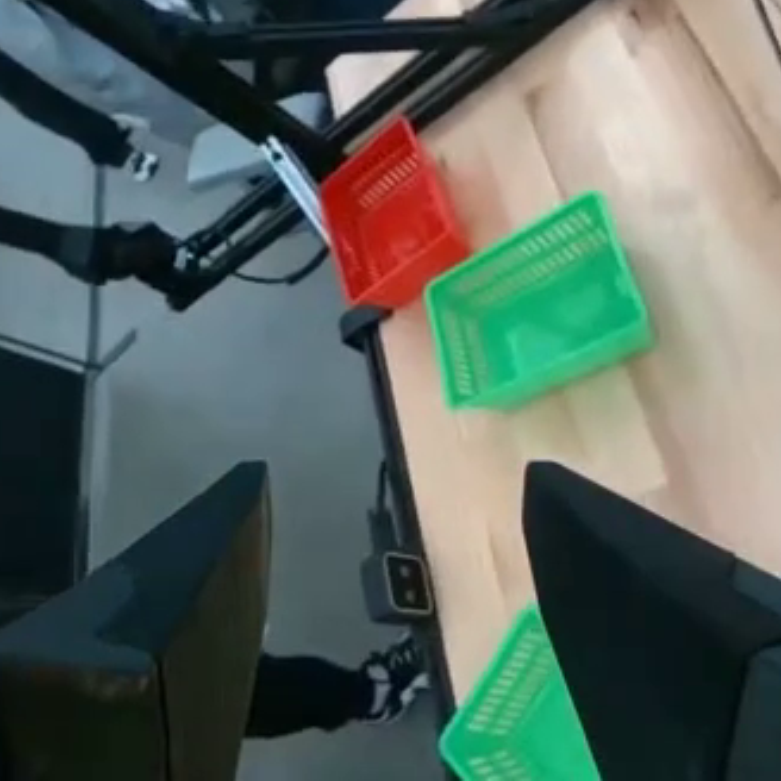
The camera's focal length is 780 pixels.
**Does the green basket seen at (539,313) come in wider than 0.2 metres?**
Nope.

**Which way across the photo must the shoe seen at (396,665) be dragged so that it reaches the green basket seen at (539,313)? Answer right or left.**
Right.

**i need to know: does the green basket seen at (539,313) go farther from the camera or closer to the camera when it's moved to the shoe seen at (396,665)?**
Farther.

